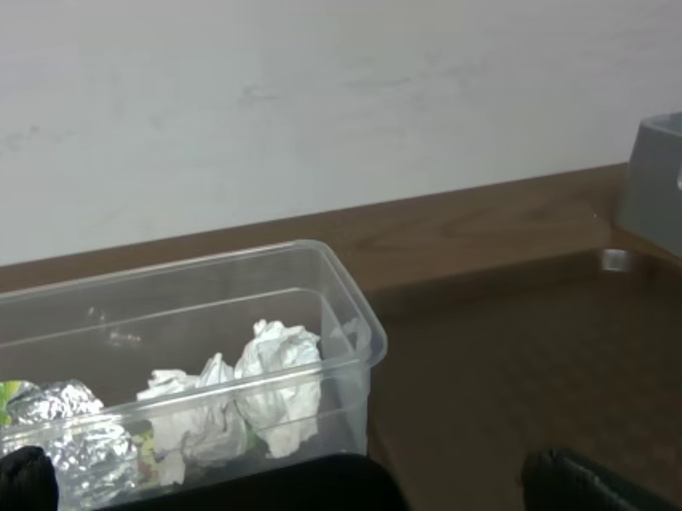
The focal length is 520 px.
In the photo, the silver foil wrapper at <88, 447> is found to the left of the gripper.
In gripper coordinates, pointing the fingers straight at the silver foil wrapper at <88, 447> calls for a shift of 8.7 centimetres to the left and 9.2 centimetres down.
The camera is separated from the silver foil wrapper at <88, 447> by 22.9 centimetres.
